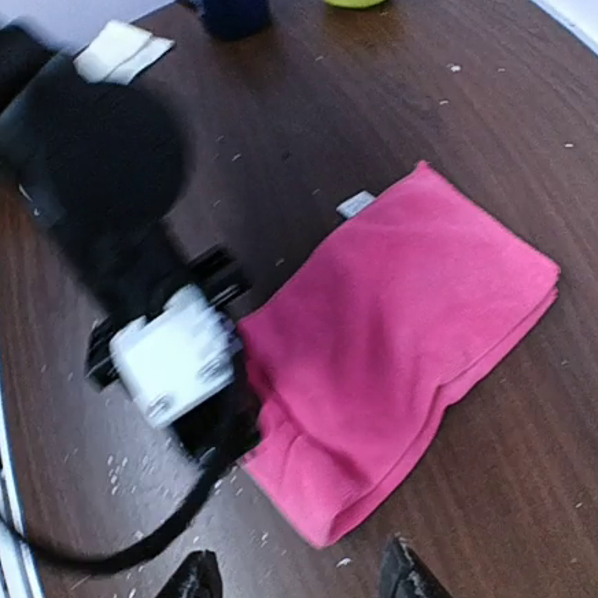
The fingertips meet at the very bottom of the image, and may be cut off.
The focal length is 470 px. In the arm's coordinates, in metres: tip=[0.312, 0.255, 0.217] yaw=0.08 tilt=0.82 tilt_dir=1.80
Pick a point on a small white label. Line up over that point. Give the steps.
Small white label: pixel (364, 199)
Where the gripper would land: (352, 530)
Error right in the image ≈ 0.023 m
Error up in the image ≈ 0.246 m
Image right, in the arm's axes = (cos(yaw), sin(yaw)) = (cos(0.08), sin(0.08)) = (0.997, 0.080)
Image up, in the arm's axes = (-sin(yaw), cos(yaw)) = (-0.080, 0.997)
Move = error right * image right + error up * image up = 0.023 * (0.997, 0.080) + 0.246 * (-0.080, 0.997) = (0.003, 0.247) m
New position = tip + move = (0.312, 0.255) + (0.003, 0.247) = (0.315, 0.502) m
Length of the move = sqrt(0.003^2 + 0.247^2) = 0.247 m
Lined up before the move (within 0.02 m)? 0.247 >= 0.02, so no
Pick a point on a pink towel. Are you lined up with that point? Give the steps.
Pink towel: pixel (416, 298)
Where the gripper would land: (352, 530)
Error right in the image ≈ 0.052 m
Error up in the image ≈ 0.151 m
Image right, in the arm's axes = (cos(yaw), sin(yaw)) = (cos(0.08), sin(0.08)) = (0.997, 0.080)
Image up, in the arm's axes = (-sin(yaw), cos(yaw)) = (-0.080, 0.997)
Move = error right * image right + error up * image up = 0.052 * (0.997, 0.080) + 0.151 * (-0.080, 0.997) = (0.040, 0.155) m
New position = tip + move = (0.312, 0.255) + (0.040, 0.155) = (0.352, 0.410) m
Length of the move = sqrt(0.040^2 + 0.155^2) = 0.160 m
Lined up (within 0.02 m)? 0.160 >= 0.02, so no
